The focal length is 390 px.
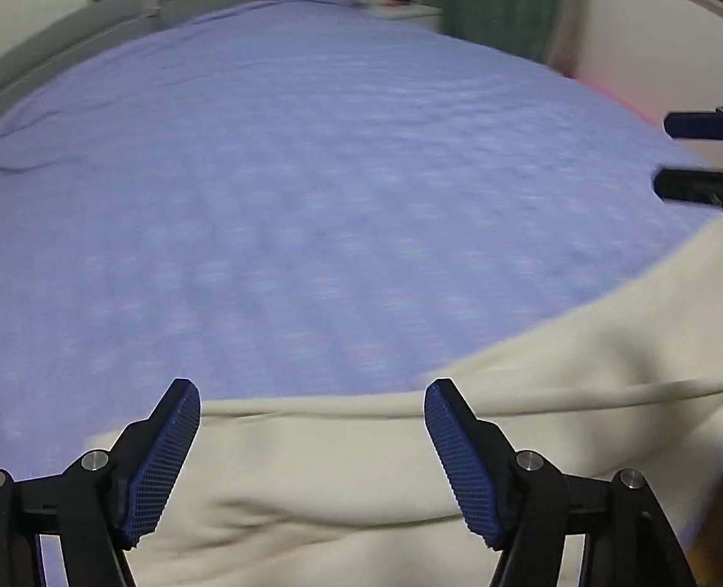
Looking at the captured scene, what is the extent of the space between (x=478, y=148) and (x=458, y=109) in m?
0.15

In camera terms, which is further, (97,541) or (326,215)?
(326,215)

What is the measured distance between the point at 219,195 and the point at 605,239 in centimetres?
53.9

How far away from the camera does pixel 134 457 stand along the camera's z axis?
0.231 feet

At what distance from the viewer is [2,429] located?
28.4 cm

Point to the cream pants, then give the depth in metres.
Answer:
(442, 498), 0.257 metres

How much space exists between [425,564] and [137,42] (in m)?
1.79

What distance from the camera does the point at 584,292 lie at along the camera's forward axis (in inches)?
14.96

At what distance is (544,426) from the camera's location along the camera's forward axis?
0.946ft

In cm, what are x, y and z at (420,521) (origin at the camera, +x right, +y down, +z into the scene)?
(4.9, 16.8, 24.8)

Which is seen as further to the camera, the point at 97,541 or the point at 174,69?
the point at 174,69

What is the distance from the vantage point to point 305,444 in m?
0.30

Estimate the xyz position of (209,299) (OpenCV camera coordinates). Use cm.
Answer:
(-16.4, 0.7, 39.5)

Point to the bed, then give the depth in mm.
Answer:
(291, 184), 515 mm

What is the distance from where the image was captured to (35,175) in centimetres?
68.1

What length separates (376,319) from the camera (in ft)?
1.22

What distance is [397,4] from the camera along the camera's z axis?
6.266 ft

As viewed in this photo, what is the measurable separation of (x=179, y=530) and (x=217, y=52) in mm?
1315

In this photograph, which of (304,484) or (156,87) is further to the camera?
(156,87)
